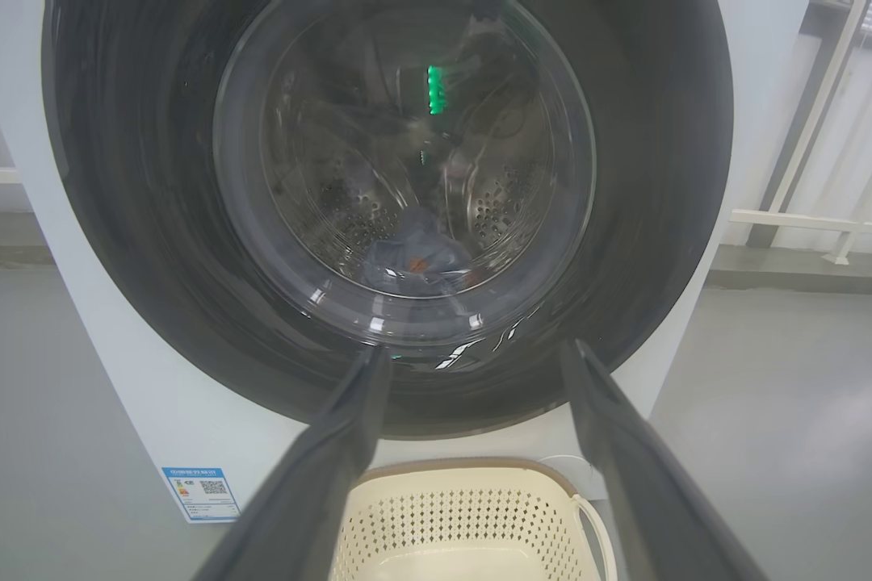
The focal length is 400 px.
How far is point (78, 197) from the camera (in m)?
0.243
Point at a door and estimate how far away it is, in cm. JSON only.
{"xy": [658, 243], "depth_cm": 32.9}
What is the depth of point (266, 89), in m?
0.308
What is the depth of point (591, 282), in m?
0.371
